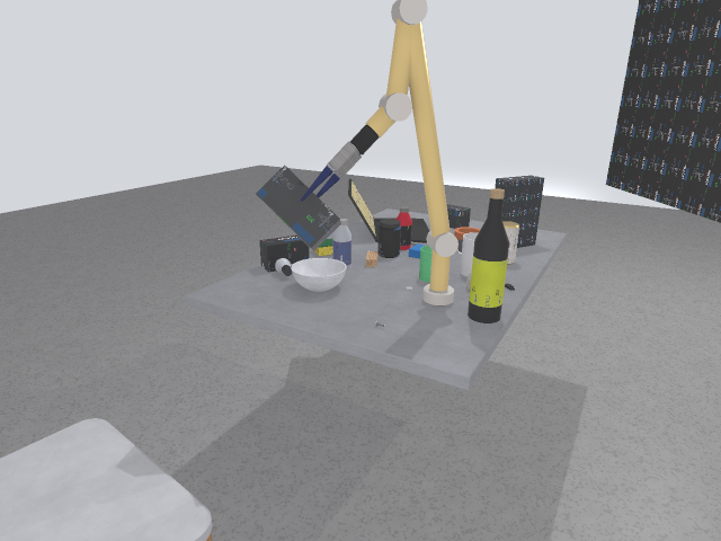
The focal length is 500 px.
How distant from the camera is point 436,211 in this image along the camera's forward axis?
115.8 centimetres

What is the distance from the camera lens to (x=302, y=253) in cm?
147.9

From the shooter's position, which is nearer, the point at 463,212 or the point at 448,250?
the point at 448,250

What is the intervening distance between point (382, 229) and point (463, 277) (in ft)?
0.978

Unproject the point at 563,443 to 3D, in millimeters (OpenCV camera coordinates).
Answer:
(689, 586, 1690)

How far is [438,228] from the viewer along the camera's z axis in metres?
1.174

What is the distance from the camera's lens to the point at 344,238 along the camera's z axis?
4.689 ft

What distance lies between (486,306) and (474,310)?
3.0cm

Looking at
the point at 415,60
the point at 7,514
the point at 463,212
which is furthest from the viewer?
the point at 463,212

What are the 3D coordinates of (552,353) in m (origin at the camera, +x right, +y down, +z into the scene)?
(0.872, 0.376, 2.265)

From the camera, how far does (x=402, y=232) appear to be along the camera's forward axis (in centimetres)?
163.4

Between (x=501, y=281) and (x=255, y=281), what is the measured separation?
2.167ft

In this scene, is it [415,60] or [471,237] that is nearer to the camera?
[415,60]

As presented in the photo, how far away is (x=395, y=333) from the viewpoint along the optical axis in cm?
109.6

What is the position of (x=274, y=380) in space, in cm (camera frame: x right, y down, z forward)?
(-35.1, 44.7, 203.2)

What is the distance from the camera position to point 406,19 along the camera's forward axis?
3.256 ft

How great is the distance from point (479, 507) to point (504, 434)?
0.359m

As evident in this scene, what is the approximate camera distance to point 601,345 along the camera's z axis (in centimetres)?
234.0

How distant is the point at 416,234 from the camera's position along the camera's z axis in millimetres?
1782

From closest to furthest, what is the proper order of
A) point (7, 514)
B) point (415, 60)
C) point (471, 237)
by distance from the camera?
1. point (7, 514)
2. point (415, 60)
3. point (471, 237)

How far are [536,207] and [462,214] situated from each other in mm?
293

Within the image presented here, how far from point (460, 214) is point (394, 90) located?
90.0cm
